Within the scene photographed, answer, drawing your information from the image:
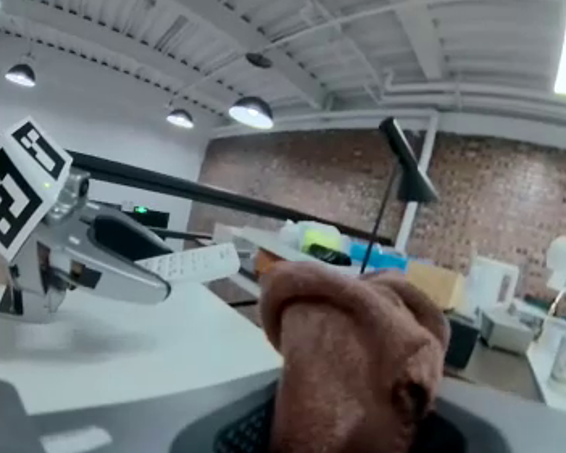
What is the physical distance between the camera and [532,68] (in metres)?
1.307

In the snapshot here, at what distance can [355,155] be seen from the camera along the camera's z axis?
3112 mm

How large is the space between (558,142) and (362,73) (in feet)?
7.363

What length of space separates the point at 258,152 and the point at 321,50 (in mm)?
2367

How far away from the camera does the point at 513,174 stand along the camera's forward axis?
66.20 inches

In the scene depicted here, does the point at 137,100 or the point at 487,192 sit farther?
the point at 137,100

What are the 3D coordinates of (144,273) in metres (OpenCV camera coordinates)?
(-0.118, 0.037, 0.199)

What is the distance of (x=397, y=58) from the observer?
7.295ft

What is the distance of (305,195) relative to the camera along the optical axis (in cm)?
363.2

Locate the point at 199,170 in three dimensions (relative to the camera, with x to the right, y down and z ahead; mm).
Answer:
(-2126, -1416, 6210)

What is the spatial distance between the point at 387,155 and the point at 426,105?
761mm

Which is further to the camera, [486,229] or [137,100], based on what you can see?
[137,100]

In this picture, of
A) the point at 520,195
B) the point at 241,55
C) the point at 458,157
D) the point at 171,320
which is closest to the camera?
the point at 171,320

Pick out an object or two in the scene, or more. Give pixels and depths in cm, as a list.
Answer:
- remote [197,266]: 24.8 cm

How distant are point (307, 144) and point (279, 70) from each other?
47.94 inches

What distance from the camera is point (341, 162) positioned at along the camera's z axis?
326.4 centimetres

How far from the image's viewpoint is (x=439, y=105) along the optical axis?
2.275 m

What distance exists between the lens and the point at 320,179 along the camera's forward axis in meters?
3.485
